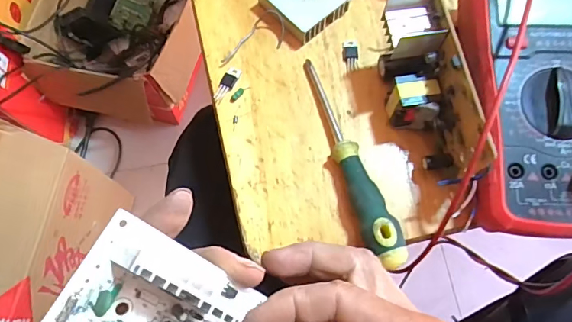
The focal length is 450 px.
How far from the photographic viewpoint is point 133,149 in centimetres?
91.5

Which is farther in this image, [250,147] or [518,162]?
[250,147]

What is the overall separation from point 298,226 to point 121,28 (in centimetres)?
79.1

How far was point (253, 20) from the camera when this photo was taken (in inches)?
13.60

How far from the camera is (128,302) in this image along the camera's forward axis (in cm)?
19.9

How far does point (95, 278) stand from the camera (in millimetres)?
191

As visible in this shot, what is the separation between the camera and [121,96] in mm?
781

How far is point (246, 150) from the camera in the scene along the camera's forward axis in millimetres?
311

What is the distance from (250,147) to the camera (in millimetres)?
311

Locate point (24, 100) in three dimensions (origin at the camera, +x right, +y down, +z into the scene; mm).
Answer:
(-469, -109, 799)

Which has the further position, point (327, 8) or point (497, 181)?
point (327, 8)

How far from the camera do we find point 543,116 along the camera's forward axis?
263mm

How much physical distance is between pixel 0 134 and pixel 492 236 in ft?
2.700

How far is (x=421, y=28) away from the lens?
27.9cm

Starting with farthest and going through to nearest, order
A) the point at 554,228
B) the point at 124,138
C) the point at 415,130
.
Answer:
the point at 124,138, the point at 415,130, the point at 554,228

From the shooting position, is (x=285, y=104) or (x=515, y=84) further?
(x=285, y=104)

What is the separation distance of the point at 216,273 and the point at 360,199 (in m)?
0.101

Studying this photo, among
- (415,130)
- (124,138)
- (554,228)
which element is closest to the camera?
(554,228)

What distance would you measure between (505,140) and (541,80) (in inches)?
1.78

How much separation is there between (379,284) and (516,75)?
0.503ft

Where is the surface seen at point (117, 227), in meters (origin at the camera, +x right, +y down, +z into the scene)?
(-0.074, 0.029, 0.196)

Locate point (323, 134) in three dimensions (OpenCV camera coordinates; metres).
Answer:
(0.026, -0.018, 0.310)

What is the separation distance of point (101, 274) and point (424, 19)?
0.235m
